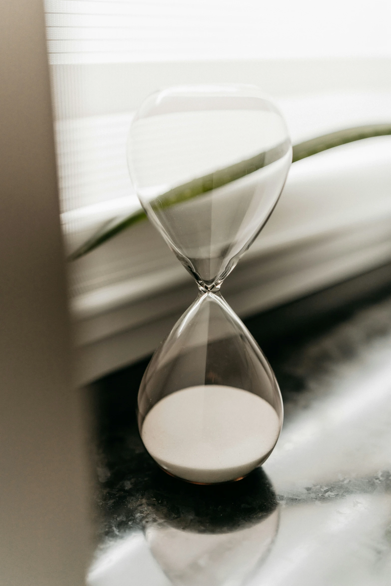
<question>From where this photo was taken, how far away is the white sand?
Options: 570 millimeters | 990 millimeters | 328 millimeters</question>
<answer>328 millimeters</answer>
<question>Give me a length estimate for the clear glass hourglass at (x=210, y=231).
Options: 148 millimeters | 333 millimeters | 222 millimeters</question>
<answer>148 millimeters</answer>
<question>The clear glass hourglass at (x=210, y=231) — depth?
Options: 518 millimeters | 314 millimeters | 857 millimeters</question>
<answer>314 millimeters</answer>
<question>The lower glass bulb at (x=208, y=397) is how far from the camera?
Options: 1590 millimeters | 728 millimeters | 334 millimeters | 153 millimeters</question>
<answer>334 millimeters</answer>
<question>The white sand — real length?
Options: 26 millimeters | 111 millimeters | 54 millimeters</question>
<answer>54 millimeters</answer>
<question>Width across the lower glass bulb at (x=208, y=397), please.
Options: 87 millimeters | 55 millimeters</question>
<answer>55 millimeters</answer>
